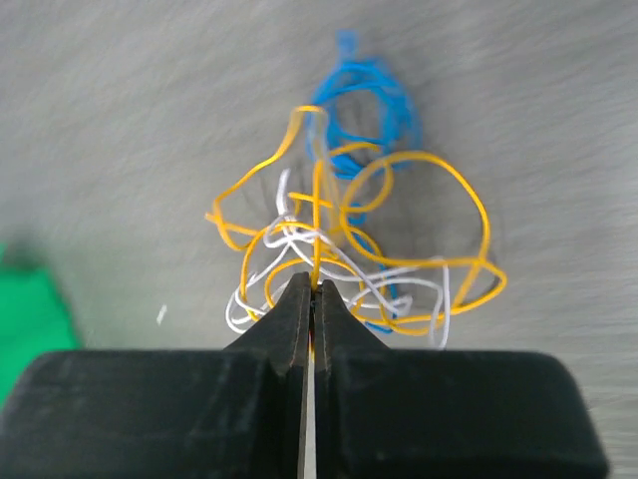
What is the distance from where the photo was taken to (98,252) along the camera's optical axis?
0.802 feet

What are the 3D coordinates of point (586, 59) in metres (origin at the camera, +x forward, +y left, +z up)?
(0.125, -0.086, 0.058)

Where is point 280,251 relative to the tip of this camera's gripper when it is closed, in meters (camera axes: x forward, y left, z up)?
(0.042, 0.017, 0.012)

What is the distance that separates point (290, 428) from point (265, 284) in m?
0.142

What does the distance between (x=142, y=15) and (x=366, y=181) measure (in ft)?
0.439

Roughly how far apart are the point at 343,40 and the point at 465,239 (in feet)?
0.302

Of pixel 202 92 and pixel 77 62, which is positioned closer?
pixel 202 92

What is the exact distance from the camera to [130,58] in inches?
7.61

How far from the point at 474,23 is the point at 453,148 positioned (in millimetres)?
43

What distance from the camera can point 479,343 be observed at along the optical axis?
166 mm

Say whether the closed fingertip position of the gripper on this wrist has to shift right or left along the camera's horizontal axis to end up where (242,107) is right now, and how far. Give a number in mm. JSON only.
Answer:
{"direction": "left", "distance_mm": 33}

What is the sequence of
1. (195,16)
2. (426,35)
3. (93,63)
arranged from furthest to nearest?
1. (93,63)
2. (195,16)
3. (426,35)

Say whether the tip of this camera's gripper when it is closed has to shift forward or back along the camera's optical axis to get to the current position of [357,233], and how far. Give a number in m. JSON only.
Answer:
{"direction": "forward", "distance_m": 0.022}

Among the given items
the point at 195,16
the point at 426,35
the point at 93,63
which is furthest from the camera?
the point at 93,63

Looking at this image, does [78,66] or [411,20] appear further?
[78,66]

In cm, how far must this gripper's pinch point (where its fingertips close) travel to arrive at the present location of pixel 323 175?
4.9

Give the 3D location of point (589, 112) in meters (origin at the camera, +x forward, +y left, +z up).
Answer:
(0.129, -0.090, 0.042)

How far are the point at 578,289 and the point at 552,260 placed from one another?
0.014 metres

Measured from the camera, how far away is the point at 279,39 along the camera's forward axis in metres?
0.162

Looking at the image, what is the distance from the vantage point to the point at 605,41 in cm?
12.2

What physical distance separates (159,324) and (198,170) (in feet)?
0.347

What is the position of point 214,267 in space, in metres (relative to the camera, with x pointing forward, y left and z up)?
(0.211, 0.057, -0.016)

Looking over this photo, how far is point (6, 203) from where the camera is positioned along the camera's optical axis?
0.266 metres

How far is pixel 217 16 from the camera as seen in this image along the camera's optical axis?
169 mm

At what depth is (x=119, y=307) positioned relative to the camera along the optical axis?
25.2 cm

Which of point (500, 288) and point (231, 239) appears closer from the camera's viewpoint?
point (500, 288)

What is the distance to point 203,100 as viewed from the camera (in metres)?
0.184
